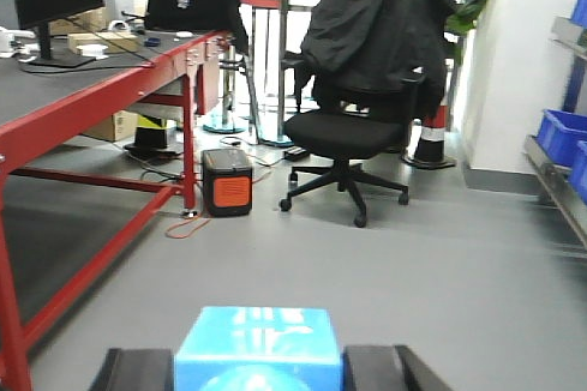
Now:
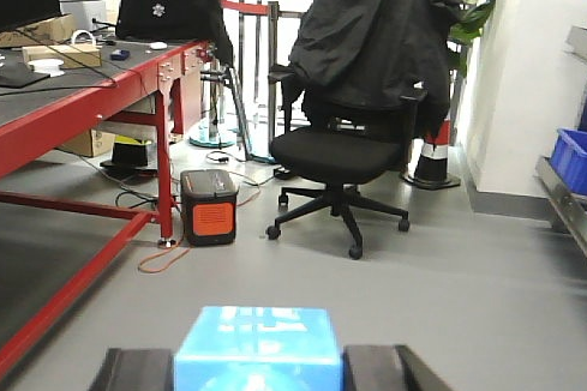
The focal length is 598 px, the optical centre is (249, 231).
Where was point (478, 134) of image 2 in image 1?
[472, 117]
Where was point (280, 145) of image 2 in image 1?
[292, 125]
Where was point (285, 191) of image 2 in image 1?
[294, 170]
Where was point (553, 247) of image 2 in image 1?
[540, 218]
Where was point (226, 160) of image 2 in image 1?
[238, 144]
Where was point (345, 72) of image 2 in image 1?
[351, 59]
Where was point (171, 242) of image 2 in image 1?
[193, 213]
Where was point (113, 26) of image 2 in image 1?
[141, 18]
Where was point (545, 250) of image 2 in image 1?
[532, 220]
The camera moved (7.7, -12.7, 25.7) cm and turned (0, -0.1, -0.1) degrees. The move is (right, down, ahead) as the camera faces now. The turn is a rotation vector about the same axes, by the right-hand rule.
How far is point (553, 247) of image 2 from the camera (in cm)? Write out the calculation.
Same point in image 1: (540, 218)
Lens distortion: small
With the camera's turn undone = (540, 218) rotated by (0, 0.1, 0.1) degrees = (541, 218)
Disparity in y = 218 − 247 = -29 px
Pixels from centre = 218 − 231 = -13 px
Depth = (focal length × move down − pixels from centre × move ahead) ÷ disparity = (598 × (-12.7) − (-13) × 25.7) ÷ (-29) = (-7594.6 − (-334.1)) ÷ (-29) = -7260.5 ÷ (-29) = 250.4 cm
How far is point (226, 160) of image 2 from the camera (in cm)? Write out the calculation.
Same point in image 1: (238, 144)
Lens distortion: small
With the camera's turn undone = (238, 144) rotated by (0, 0.1, 0.1) degrees = (239, 144)
Disparity in y = 144 − 160 = -16 px
Pixels from centre = 144 − 231 = -87 px
Depth = (focal length × move down − pixels from centre × move ahead) ÷ disparity = (598 × (-12.7) − (-87) × 25.7) ÷ (-16) = (-7594.6 − (-2235.9)) ÷ (-16) = -5358.7 ÷ (-16) = 334.9 cm
